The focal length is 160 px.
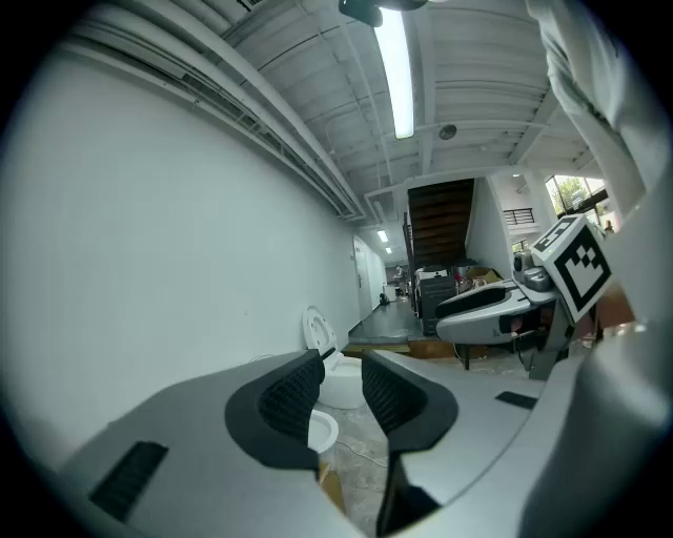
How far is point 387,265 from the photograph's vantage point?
217.34 inches

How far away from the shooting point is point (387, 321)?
3.591 meters

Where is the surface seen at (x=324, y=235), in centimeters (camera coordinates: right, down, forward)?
(-24.9, -55.6, 250.1)

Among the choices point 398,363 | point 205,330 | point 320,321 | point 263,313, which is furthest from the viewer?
point 320,321

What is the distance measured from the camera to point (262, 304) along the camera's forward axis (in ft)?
3.933

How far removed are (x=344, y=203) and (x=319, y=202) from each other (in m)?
0.446

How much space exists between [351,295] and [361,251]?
1.643 meters

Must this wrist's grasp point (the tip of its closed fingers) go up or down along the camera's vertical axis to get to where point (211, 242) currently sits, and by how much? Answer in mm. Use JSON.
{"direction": "up", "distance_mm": 241}

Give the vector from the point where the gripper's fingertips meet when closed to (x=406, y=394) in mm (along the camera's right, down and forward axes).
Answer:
(25, 9, -46)

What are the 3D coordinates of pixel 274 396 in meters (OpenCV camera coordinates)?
(-0.033, 0.065, 0.065)

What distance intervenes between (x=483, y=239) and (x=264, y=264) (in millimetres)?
3945

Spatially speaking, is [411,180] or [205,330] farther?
[411,180]

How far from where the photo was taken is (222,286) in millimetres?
911

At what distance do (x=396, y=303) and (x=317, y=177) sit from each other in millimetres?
4588

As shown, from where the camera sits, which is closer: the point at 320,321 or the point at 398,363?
the point at 398,363

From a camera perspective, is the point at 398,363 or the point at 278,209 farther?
the point at 278,209

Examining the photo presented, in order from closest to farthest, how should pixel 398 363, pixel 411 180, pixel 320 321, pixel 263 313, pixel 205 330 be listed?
1. pixel 398 363
2. pixel 205 330
3. pixel 263 313
4. pixel 320 321
5. pixel 411 180

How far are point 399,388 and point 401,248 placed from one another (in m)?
5.530

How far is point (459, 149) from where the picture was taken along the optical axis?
1.768 m

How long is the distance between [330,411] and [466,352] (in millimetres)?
1679

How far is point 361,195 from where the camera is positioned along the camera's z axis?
2864 mm

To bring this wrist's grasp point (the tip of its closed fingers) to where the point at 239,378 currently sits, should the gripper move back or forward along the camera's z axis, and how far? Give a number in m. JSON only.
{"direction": "back", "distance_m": 0.046}

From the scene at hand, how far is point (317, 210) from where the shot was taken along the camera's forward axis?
7.855 feet

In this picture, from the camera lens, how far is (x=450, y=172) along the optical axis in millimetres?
2031

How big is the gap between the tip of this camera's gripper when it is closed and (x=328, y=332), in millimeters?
1724

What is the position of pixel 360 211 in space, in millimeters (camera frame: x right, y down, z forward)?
(410, -1196, 3097)

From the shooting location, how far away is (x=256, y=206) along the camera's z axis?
127.6cm
